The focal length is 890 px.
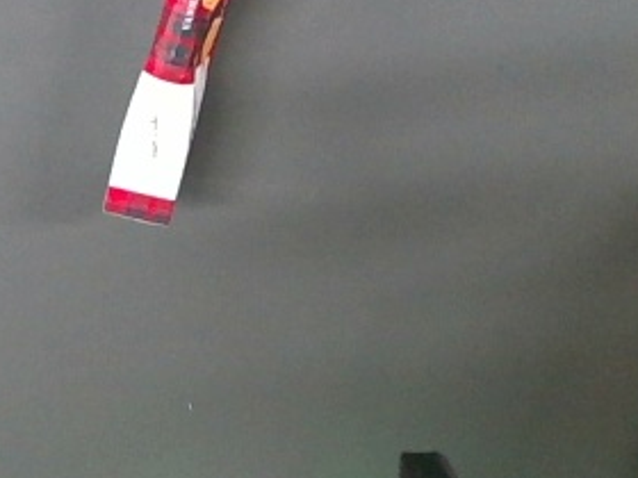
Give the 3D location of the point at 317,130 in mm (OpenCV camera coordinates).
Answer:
(-2, -75, 610)

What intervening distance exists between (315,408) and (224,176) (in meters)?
0.202

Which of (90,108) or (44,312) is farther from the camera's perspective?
(44,312)

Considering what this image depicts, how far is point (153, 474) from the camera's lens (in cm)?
70.3

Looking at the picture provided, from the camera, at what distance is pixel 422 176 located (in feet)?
2.073

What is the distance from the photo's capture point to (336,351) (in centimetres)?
67.8

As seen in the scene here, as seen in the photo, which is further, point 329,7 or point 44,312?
point 44,312

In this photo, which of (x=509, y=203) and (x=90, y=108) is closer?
(x=90, y=108)

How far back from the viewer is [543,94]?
0.622 metres

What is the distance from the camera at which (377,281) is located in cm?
66.0

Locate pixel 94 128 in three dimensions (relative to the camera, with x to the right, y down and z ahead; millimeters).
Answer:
(-154, -76, 590)

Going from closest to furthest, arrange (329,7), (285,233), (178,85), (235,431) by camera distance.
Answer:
(178,85)
(329,7)
(285,233)
(235,431)

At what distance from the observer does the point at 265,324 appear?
663 millimetres

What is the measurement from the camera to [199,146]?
1.979 ft

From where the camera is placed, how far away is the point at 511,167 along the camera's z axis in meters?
0.638

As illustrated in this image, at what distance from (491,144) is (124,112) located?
0.254 meters

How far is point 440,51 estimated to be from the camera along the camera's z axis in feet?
1.969

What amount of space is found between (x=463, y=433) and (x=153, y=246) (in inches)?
11.33

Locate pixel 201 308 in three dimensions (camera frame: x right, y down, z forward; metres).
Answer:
(-0.087, 0.051, 0.652)

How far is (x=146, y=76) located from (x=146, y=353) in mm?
251

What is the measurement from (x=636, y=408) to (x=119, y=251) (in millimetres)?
420

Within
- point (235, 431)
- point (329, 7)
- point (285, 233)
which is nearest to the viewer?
point (329, 7)

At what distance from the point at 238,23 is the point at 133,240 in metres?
0.171
